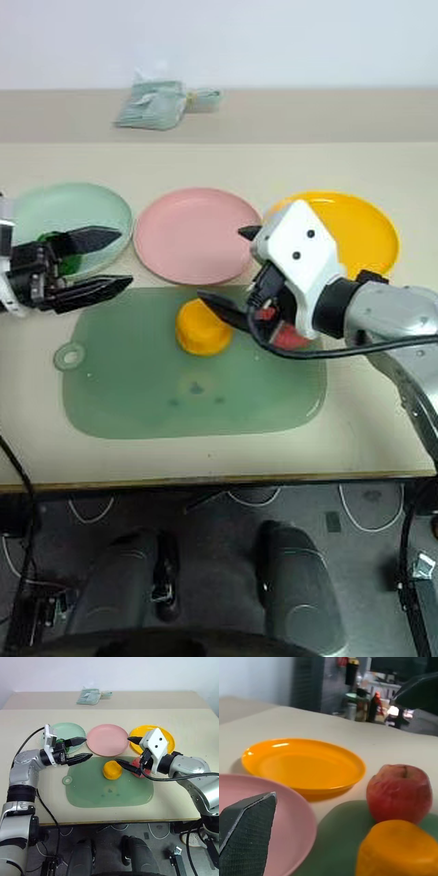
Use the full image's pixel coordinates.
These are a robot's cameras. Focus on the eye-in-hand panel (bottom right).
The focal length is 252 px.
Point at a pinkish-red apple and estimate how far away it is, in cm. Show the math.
Position in the image: (398, 793)
Edge pixels: (366, 792), (432, 795)
Size in the image = sqrt((432 - 366)^2 + (795 - 792)^2) = 66 px
Real size ≈ 7.5 cm
Distance = focal length * real size / size in the image = 252 * 7.5 / 66 = 28.6 cm
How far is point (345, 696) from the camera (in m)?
1.397
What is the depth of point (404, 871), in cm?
18.3
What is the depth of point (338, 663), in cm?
120.4
